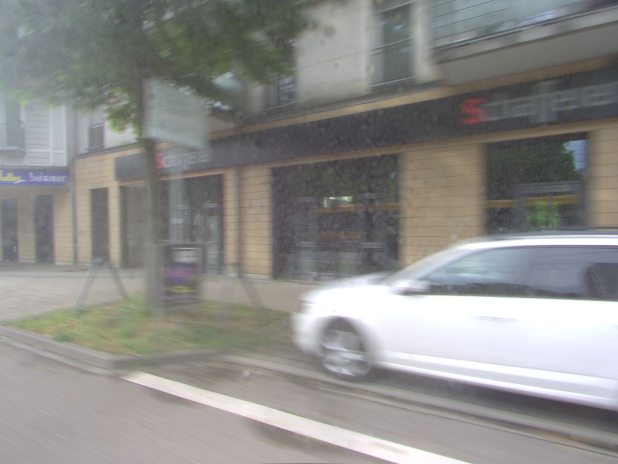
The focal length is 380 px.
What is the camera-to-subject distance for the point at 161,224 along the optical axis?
20.2ft

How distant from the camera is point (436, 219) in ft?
26.7

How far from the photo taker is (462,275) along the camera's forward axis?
4.71 meters

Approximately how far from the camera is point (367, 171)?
14335 millimetres

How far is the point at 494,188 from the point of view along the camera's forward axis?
1837 centimetres

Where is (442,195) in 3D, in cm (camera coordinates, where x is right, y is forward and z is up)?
(282, 809, 73)

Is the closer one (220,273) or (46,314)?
(46,314)

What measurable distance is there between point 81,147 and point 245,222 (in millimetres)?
9327

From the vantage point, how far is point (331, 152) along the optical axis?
923 cm

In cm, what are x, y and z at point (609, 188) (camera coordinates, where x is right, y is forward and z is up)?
(520, 666, 72)

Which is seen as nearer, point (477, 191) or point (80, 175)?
point (477, 191)

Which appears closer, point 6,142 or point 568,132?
point 568,132

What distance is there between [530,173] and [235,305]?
1312 cm

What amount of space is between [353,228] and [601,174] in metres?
11.3

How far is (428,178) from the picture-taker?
27.0 ft

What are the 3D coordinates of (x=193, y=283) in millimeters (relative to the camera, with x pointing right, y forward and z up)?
(-1652, 5370, -702)

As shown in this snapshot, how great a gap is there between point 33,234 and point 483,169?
62.2ft

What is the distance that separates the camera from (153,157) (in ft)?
20.1

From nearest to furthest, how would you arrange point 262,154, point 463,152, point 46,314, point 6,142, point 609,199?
1. point 46,314
2. point 609,199
3. point 463,152
4. point 262,154
5. point 6,142

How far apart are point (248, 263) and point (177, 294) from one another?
554 cm

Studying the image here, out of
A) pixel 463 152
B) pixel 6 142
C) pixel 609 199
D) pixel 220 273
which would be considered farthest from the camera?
pixel 6 142

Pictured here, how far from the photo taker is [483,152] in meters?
7.91

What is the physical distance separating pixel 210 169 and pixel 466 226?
7.44m
